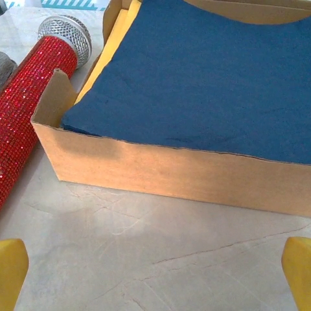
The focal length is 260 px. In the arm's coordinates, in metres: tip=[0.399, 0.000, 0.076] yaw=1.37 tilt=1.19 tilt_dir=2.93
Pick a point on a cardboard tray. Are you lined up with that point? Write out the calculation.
Cardboard tray: at (207, 175)
Spot straight below the gripper: (149, 294)
Offset right in the picture ≈ 0.031 m
Offset up in the picture ≈ 0.052 m
Picture right, in the arm's axes = (cos(yaw), sin(yaw)) = (cos(1.37), sin(1.37)) = (0.199, 0.980)
Picture up, in the arm's axes = (-sin(yaw), cos(yaw)) = (-0.980, 0.199)
Move = offset right × picture right + offset up × picture up = 0.031 × (0.199, 0.980) + 0.052 × (-0.980, 0.199) = (-0.045, 0.041) m
Target = tip + move = (0.399, 0.000) + (-0.045, 0.041) = (0.354, 0.041) m
Distance to move = √((-0.045)² + 0.041²) = 0.061 m
Lined up (within 0.02 m)? 0.061 ≥ 0.02, so no
